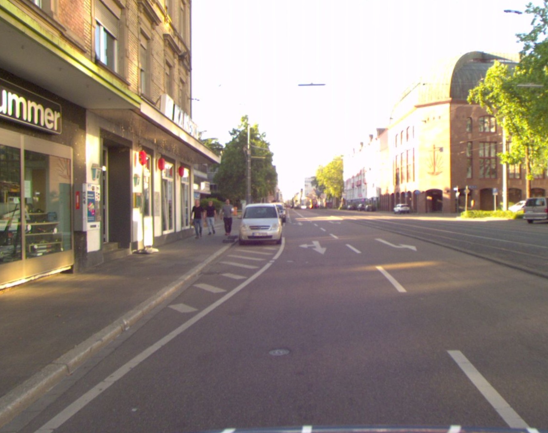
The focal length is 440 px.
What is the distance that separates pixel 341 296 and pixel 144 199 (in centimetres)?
924

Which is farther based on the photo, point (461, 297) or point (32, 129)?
point (32, 129)

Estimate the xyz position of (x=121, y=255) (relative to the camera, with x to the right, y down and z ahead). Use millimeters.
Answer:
(-4212, 1074, 12734)

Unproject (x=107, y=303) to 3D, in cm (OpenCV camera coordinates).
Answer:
(-274, 146, 763)

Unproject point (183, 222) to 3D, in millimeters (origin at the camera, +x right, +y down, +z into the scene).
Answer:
(-4025, 236, 20425)

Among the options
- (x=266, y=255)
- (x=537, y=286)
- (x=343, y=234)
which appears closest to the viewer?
(x=537, y=286)

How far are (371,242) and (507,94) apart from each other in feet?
98.2

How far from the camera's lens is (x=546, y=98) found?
111 feet

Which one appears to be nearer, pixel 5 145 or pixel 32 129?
pixel 5 145

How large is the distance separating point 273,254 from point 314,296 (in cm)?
692

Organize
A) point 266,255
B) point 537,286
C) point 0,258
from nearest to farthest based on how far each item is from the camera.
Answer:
point 537,286, point 0,258, point 266,255

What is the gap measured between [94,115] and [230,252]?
7.01 m

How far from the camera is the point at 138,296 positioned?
319 inches

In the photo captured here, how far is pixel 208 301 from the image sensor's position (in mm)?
7773

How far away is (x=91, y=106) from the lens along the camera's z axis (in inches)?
366

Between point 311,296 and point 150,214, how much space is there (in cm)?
912

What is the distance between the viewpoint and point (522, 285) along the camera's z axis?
7.87 m

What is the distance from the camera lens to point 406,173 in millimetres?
72834

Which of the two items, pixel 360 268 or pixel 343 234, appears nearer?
pixel 360 268

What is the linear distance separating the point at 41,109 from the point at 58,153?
3.95 ft

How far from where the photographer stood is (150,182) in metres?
15.4

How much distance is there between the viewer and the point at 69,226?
378 inches

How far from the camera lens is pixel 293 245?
17.4m
